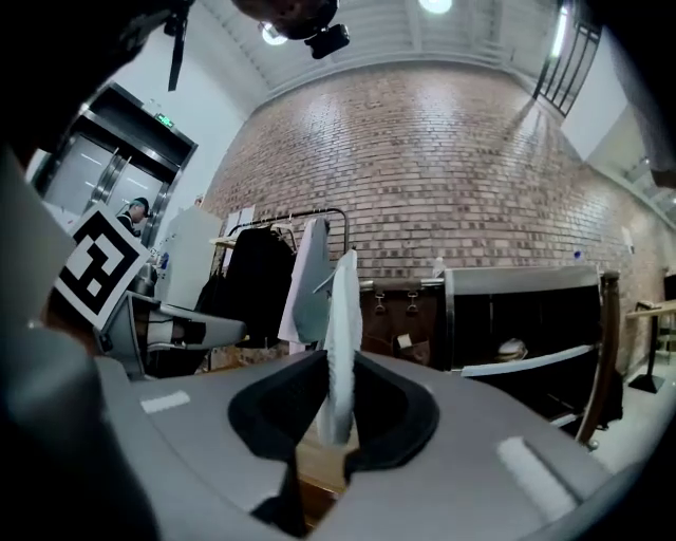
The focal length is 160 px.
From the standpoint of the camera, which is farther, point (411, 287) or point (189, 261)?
point (189, 261)

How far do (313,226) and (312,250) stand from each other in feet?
0.394

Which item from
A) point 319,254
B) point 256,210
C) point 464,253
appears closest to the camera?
point 319,254

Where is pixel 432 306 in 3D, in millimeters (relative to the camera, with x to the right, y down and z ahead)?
(298, 115, 460)

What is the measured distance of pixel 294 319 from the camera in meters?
0.548

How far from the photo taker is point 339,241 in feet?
3.553

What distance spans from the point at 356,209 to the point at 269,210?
32.94 inches

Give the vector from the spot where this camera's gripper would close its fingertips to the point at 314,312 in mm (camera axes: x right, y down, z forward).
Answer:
(-79, 92, 438)

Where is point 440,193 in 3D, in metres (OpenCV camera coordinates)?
(0.705, -0.532, 0.933)

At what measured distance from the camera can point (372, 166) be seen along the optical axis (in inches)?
45.25

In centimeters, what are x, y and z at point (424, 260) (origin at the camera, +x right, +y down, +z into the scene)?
(50.9, -6.2, 88.8)

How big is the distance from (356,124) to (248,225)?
1.520 m

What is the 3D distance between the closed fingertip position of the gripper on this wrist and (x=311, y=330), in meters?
0.454

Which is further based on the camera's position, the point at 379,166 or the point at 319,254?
the point at 379,166

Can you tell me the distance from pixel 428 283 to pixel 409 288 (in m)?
0.063

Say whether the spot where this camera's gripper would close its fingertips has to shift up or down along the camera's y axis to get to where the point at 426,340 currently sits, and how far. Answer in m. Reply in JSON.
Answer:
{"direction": "down", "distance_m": 0.165}

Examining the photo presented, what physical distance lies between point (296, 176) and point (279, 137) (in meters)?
1.046

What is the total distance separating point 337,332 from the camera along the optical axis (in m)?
0.108

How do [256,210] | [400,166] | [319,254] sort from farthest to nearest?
1. [256,210]
2. [400,166]
3. [319,254]

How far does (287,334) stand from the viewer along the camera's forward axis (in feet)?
1.793

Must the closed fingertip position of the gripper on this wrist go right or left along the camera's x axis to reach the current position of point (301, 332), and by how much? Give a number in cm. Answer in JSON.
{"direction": "left", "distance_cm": 12.2}

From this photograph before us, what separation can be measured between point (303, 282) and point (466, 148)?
5.414 ft

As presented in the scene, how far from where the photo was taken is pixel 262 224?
1088mm

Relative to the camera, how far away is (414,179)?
1.016 meters

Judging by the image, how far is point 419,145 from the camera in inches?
41.94

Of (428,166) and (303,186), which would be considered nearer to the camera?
(428,166)

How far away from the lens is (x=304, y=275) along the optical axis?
58.5cm
